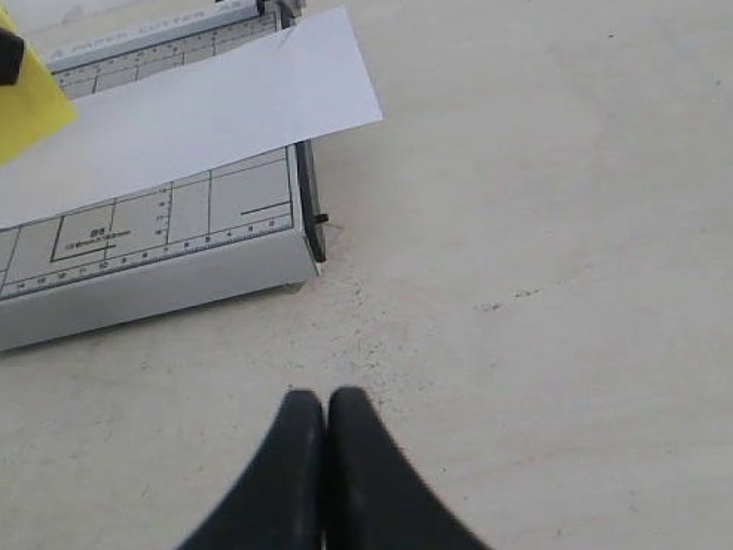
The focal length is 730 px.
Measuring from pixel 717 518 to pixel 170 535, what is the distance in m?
0.190

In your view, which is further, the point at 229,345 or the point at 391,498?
the point at 229,345

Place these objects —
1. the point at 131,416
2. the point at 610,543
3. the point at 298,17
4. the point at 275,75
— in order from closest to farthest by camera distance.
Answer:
the point at 610,543 → the point at 131,416 → the point at 275,75 → the point at 298,17

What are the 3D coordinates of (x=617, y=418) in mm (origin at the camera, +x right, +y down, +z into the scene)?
(90, 52, 274)

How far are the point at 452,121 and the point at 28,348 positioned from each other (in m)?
0.252

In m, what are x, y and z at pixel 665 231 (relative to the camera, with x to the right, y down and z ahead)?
(0.129, -0.019, 0.325)

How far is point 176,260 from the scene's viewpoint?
0.324 metres

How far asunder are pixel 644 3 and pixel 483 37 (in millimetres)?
93

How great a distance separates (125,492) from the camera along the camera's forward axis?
0.296 meters

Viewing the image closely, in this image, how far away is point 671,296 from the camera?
0.996 ft

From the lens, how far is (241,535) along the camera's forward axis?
76 millimetres

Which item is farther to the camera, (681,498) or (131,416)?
(131,416)

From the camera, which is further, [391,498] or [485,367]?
[485,367]

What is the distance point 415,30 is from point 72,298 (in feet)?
0.914

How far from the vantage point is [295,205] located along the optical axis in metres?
0.329

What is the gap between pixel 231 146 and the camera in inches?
14.60

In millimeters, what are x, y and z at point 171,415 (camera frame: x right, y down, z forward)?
(-84, 60, 315)

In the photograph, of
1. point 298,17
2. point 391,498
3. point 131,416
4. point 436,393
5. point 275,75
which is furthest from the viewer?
point 298,17

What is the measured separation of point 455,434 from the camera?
28.3 centimetres

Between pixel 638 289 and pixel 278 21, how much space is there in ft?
0.882

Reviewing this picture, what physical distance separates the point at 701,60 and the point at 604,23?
0.064m

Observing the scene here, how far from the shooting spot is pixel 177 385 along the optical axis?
1.068ft

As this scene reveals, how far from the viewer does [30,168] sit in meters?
0.394
